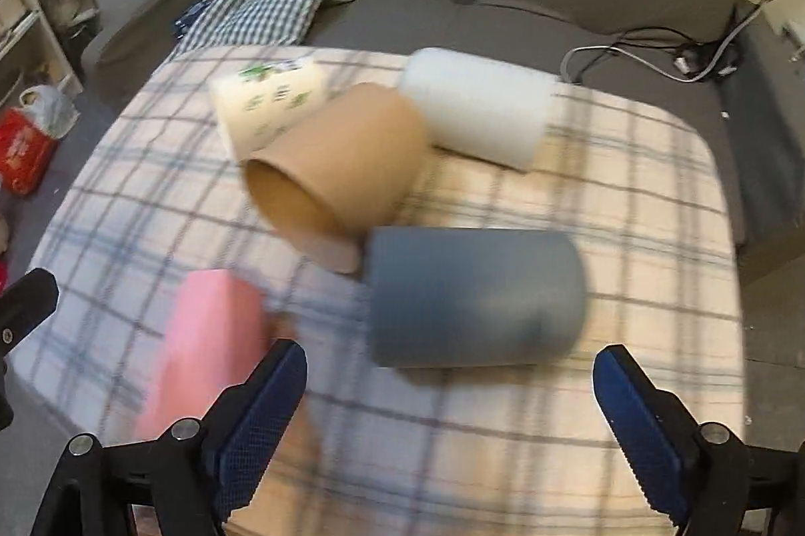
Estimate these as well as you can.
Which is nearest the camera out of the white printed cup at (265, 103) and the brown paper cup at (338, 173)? The brown paper cup
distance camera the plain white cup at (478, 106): 0.248 metres
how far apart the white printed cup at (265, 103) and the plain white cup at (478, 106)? 0.145 metres
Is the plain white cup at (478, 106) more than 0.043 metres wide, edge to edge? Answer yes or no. Yes
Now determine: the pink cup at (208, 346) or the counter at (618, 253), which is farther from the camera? The counter
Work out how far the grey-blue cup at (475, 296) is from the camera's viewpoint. 0.175 metres
